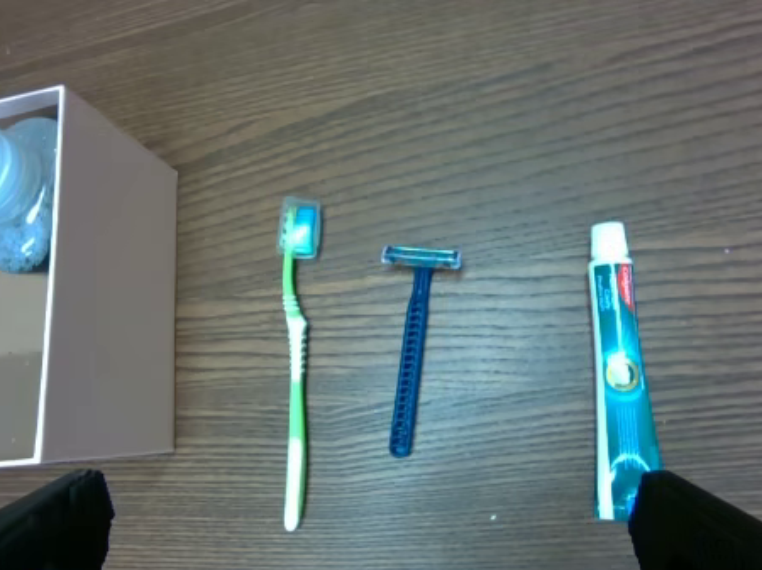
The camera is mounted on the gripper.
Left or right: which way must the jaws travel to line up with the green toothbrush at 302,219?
Hmm, left.
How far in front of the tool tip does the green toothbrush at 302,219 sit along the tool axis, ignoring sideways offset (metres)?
That'd be 0.248 m.
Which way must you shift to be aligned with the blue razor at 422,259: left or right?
Should be right.
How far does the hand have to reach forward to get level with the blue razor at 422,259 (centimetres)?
21.3 cm more.
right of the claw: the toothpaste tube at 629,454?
yep
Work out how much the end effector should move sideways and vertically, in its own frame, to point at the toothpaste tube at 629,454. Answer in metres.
Move the gripper 0.125 m to the right and 0.102 m down.
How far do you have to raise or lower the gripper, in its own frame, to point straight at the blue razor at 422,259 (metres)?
For the arm to point straight at the blue razor at 422,259, its up/down shift in the gripper frame is 0.033 m down.
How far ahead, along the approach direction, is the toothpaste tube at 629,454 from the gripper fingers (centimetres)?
The toothpaste tube at 629,454 is 13.4 cm ahead.
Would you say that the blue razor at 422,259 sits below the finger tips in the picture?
Nope.
